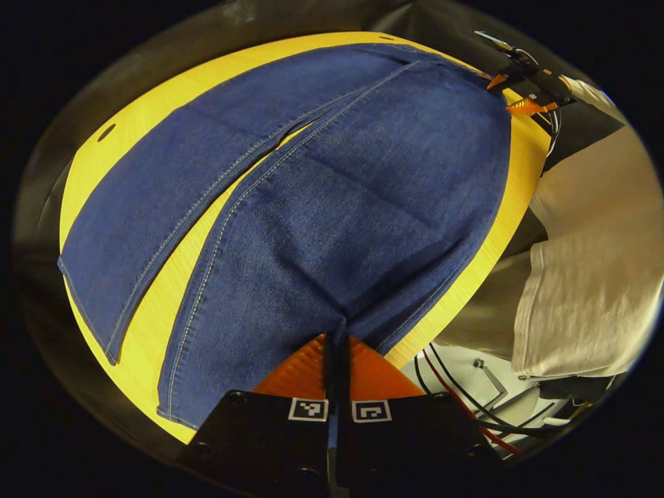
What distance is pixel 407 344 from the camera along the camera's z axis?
0.13 meters

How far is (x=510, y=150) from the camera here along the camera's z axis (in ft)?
0.59

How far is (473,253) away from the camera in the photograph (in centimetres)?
14.4

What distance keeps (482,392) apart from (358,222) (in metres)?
1.38

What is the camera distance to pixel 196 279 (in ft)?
0.44

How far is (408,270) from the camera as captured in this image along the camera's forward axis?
0.14m

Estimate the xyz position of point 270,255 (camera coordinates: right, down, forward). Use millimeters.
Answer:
(-40, 5, 140)

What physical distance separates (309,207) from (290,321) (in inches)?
3.47

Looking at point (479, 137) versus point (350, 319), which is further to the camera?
point (479, 137)

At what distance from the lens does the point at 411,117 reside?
7.08 inches

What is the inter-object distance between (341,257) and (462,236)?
0.09 meters

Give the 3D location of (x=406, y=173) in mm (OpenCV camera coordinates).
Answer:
(59, -68, 161)

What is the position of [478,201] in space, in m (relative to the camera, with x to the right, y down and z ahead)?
(0.125, -0.047, 0.155)

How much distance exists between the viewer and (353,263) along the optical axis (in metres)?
0.14

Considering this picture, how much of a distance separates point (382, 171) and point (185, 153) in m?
0.18

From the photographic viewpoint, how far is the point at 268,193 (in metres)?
0.15

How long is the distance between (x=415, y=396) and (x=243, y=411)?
0.210ft

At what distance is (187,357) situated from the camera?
119 mm

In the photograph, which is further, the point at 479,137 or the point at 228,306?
the point at 479,137

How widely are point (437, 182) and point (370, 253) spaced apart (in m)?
0.09
